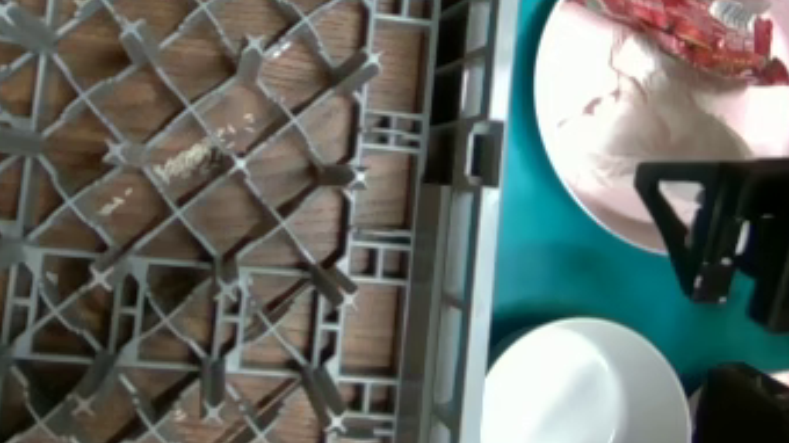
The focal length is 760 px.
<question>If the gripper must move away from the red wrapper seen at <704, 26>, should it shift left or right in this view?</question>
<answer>Left.</answer>
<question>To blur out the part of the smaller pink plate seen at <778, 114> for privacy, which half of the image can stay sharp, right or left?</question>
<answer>Left.</answer>
